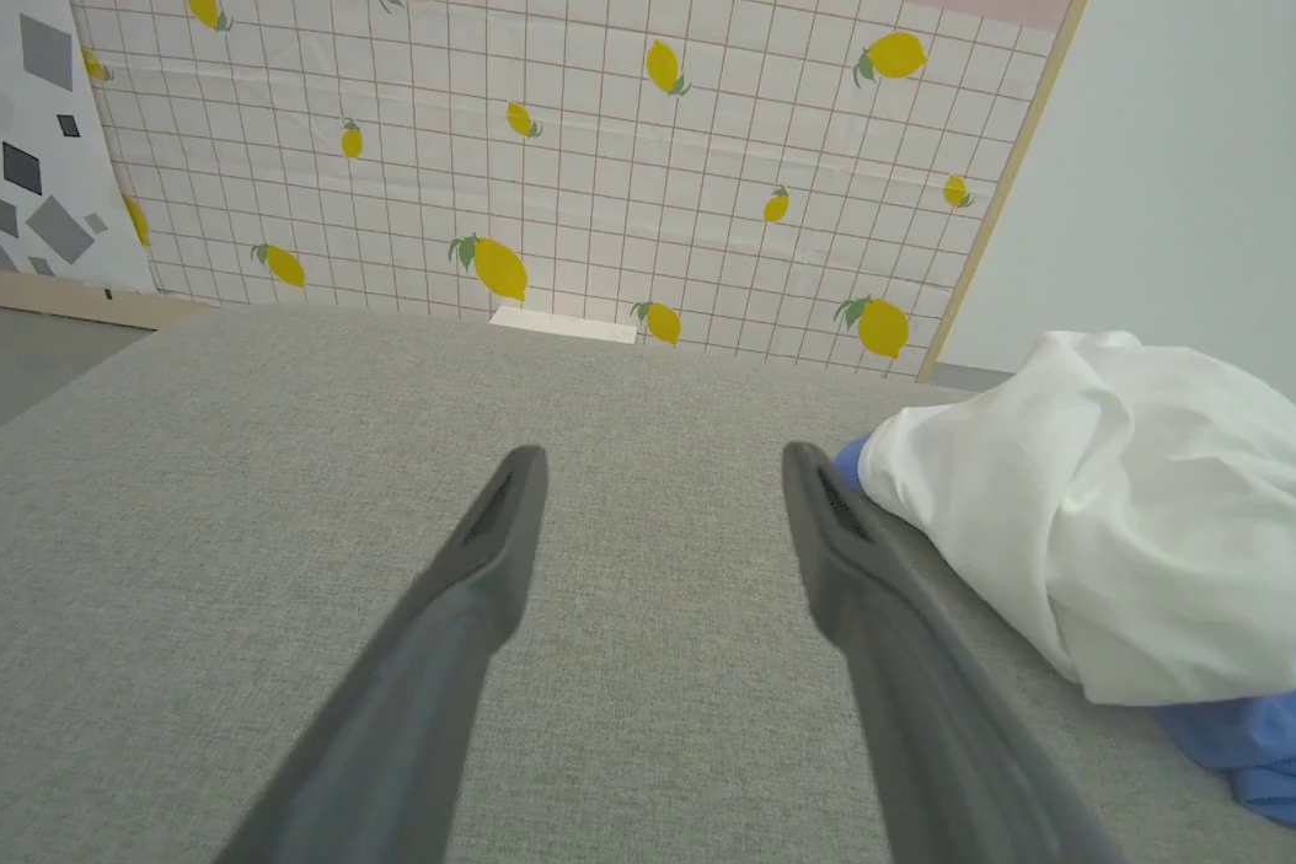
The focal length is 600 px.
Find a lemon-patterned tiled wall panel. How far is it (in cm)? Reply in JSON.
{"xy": [593, 160], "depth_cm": 80.2}
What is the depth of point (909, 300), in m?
0.88
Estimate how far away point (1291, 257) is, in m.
0.95
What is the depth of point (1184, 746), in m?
0.20
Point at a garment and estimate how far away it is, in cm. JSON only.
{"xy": [1122, 554], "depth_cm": 18.9}
